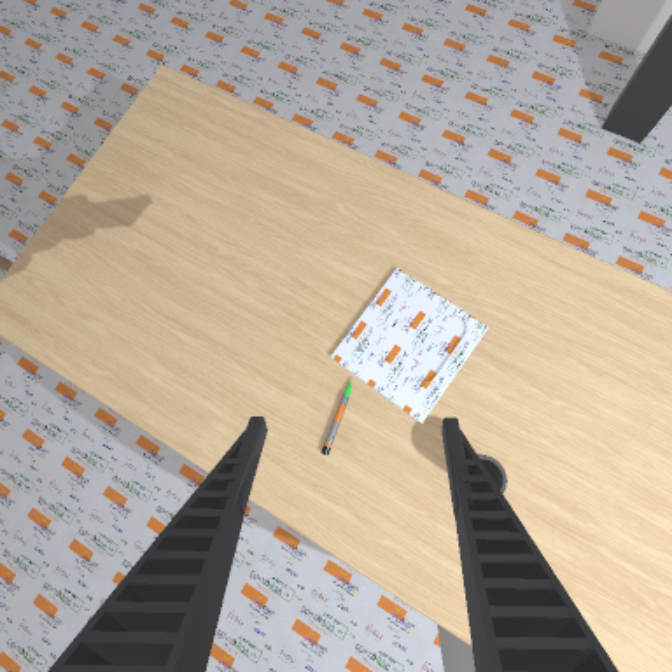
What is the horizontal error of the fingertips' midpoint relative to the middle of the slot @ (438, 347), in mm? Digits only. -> 117
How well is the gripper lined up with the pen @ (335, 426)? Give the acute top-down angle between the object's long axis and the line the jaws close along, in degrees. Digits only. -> 70
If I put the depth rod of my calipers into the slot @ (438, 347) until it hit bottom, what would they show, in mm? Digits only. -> 4
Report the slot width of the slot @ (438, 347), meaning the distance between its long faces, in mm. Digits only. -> 36
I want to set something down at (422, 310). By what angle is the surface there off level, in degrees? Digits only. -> 0
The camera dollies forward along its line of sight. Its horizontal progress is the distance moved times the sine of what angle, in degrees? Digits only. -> 16
